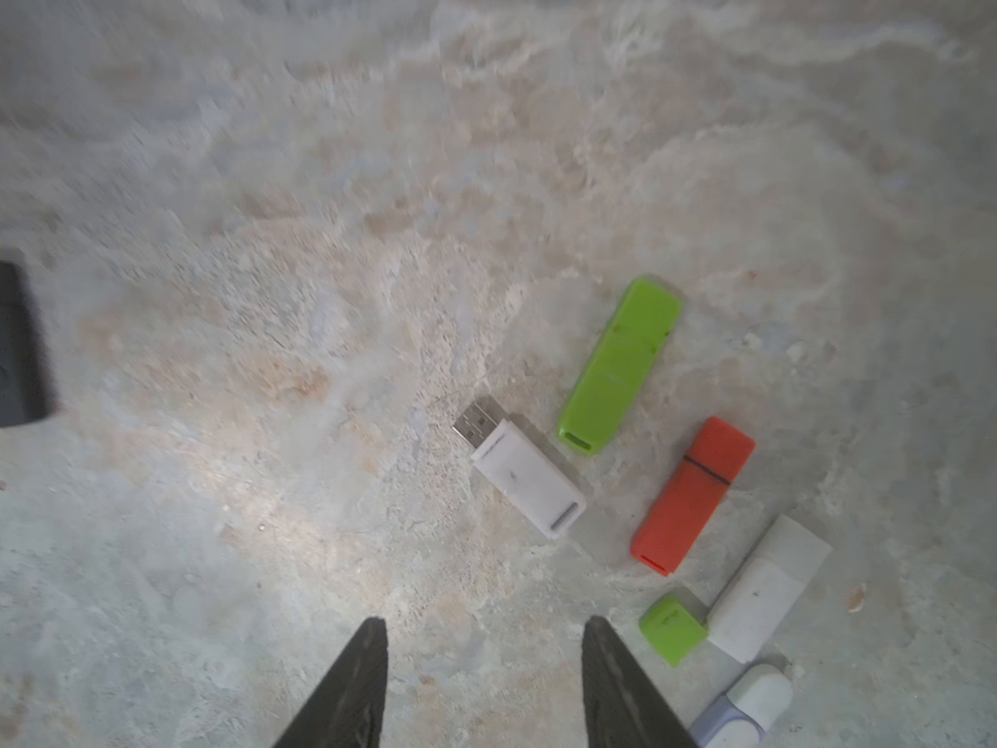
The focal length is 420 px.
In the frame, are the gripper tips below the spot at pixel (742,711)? no
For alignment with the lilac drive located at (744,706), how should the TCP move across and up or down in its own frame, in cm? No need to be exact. 10 cm to the right, then 8 cm down
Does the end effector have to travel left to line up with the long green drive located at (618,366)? no
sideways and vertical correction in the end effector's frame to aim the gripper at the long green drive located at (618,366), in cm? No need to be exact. 5 cm to the right, then 3 cm up
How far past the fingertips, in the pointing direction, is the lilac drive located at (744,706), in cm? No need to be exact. 3 cm
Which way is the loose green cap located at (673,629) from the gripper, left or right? right
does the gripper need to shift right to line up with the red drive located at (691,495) yes
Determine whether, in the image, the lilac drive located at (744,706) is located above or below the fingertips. below
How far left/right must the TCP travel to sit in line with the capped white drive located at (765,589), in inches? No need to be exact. 4 in to the right
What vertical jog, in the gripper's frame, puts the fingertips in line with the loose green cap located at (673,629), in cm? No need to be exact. 5 cm down
